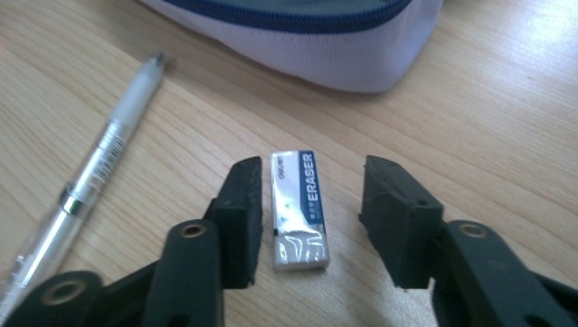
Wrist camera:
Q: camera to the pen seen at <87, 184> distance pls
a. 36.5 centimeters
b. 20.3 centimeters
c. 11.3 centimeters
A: c. 11.3 centimeters
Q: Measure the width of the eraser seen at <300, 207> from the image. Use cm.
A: 1.7 centimeters
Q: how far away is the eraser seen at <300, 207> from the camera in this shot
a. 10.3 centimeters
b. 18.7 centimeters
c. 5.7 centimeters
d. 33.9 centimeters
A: a. 10.3 centimeters
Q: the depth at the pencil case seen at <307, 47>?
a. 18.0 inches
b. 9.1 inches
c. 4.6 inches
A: c. 4.6 inches
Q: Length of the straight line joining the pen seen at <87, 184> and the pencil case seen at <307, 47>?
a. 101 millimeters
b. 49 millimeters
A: a. 101 millimeters
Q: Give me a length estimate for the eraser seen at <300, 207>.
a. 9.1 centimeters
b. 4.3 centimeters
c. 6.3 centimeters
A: b. 4.3 centimeters
